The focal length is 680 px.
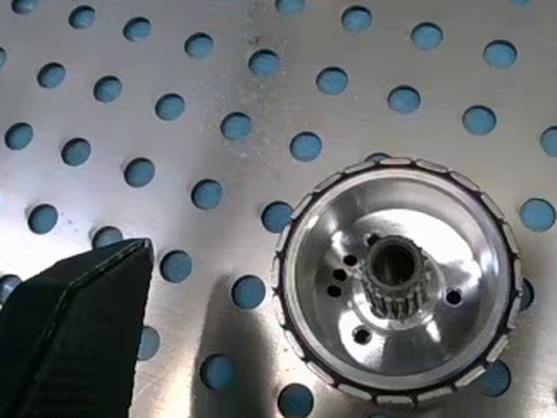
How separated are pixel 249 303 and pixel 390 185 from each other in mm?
36

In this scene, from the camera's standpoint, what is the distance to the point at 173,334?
0.420 feet

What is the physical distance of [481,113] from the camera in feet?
0.441

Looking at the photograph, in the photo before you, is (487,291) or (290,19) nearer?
(487,291)

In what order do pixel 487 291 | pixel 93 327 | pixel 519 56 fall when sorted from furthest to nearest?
1. pixel 519 56
2. pixel 487 291
3. pixel 93 327

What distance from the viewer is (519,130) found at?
13.0 centimetres

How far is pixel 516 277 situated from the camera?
10.6 centimetres

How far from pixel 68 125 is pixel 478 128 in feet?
0.280

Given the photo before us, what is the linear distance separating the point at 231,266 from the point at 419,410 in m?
0.043

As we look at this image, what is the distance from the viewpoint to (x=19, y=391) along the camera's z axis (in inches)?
2.48

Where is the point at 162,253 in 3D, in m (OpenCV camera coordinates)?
(-0.023, 0.009, 0.134)

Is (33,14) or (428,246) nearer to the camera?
(428,246)

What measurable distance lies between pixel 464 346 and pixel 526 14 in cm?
7.3

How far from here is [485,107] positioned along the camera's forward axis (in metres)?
0.134

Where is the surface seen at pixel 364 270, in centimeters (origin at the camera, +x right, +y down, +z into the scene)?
(1.3, 1.0, 10.7)

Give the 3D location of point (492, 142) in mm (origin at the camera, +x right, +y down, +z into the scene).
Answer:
(41, -13, 130)

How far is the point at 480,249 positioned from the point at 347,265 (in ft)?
0.073

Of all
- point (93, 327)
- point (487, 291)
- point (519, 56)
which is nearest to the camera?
point (93, 327)

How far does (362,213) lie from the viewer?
4.63 inches

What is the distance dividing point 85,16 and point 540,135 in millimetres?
104

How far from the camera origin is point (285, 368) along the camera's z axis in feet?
0.404

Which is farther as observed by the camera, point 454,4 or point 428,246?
point 454,4

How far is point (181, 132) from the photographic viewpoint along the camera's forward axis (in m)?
0.141
